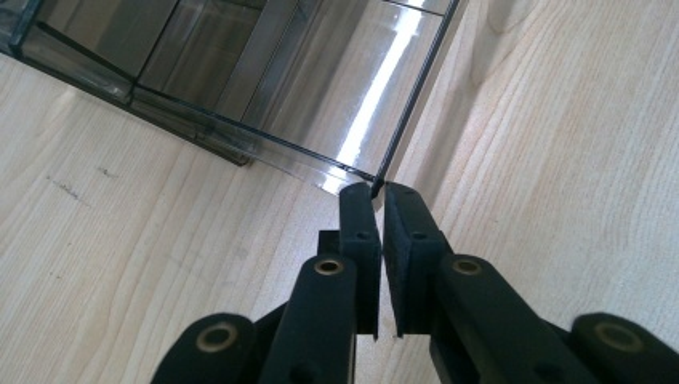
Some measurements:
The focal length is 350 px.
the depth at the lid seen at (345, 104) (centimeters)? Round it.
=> 17
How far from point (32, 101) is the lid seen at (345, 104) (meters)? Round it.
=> 0.21
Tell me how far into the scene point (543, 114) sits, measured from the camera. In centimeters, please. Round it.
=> 15
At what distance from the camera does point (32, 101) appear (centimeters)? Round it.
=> 22
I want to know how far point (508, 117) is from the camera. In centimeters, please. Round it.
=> 15
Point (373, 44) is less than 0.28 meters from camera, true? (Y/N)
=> Y
